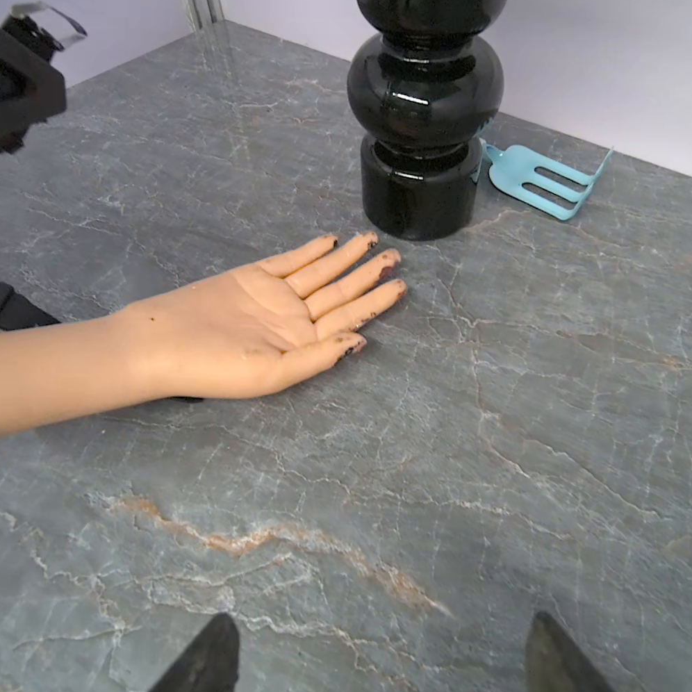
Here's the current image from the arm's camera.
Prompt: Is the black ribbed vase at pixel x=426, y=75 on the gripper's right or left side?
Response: Easy: right.

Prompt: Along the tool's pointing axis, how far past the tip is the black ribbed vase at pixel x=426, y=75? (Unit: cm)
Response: Approx. 26.8 centimeters.

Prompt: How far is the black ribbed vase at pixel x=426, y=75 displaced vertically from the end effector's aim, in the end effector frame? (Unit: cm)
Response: 11.5 centimeters up.

